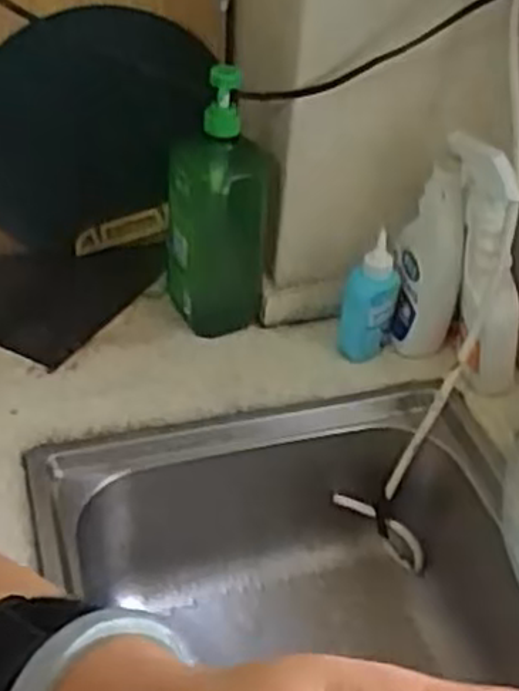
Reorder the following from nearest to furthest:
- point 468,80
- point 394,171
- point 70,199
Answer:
point 468,80
point 394,171
point 70,199

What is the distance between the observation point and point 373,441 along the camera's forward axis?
3.128ft

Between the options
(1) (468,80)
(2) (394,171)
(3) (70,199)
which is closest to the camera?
(1) (468,80)

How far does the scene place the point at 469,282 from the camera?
913 millimetres

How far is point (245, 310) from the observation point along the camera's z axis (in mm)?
989

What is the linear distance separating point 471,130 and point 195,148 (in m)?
0.267

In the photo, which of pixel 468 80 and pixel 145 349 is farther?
pixel 145 349

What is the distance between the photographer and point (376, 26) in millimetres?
884

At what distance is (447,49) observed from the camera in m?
0.832

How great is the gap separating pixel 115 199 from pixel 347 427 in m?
0.365

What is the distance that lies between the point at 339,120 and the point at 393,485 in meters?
0.378

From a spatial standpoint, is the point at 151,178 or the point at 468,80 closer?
the point at 468,80

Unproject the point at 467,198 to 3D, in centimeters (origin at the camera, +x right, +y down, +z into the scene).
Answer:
(20.1, -14.3, 89.9)

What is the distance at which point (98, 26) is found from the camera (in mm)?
955

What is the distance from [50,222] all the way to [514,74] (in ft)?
1.747

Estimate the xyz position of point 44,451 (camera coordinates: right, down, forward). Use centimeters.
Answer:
(-19.6, 9.7, 87.5)

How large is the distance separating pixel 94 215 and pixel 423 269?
37.4 cm

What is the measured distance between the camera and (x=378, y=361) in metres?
1.004

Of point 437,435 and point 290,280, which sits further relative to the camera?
point 290,280

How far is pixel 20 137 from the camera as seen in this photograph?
100.0 centimetres

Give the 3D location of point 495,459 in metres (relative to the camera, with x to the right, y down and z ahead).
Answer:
(0.226, 0.109, 0.895)

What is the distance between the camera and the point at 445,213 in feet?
3.016

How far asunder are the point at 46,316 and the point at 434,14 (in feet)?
1.653
